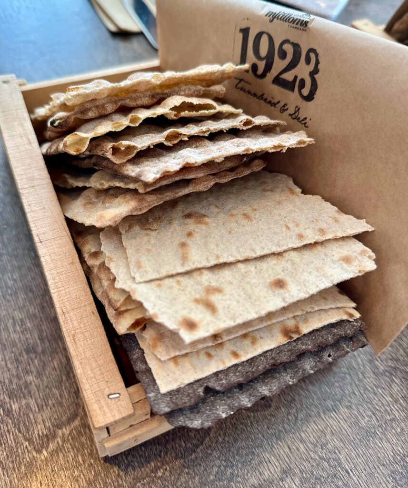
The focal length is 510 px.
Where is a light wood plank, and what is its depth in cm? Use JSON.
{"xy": [61, 84], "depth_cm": 33.6}
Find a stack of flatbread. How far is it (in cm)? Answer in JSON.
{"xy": [201, 240], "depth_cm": 23.2}
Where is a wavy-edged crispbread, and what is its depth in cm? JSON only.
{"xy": [160, 135], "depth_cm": 23.3}
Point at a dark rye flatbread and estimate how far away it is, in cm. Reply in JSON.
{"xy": [235, 370], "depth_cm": 22.5}
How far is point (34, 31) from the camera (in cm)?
47.2
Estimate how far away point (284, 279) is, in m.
0.224
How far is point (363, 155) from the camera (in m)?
0.244
